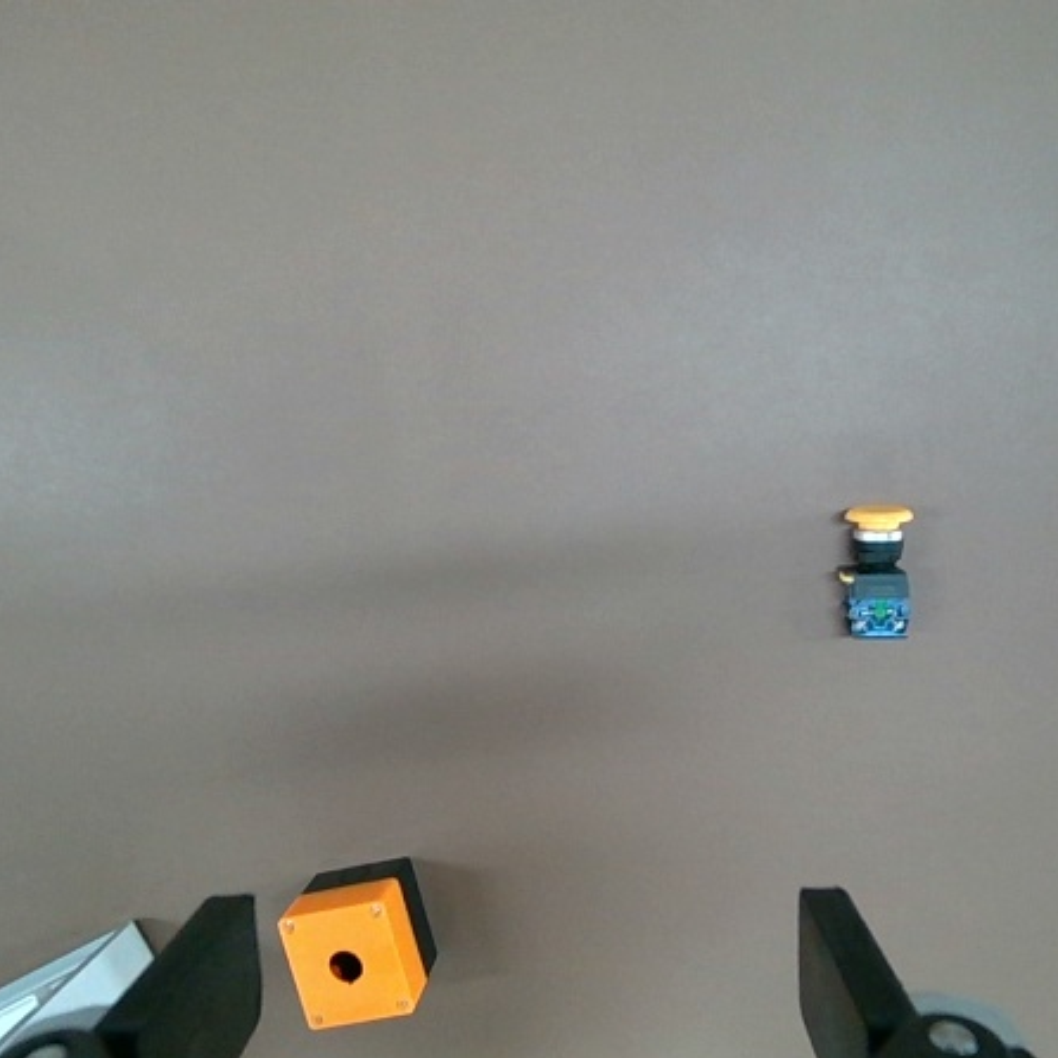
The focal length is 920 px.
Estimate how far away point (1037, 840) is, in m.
0.588
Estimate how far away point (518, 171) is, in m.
0.555
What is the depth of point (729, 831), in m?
0.606
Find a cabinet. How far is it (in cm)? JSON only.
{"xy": [357, 945], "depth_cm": 57.5}
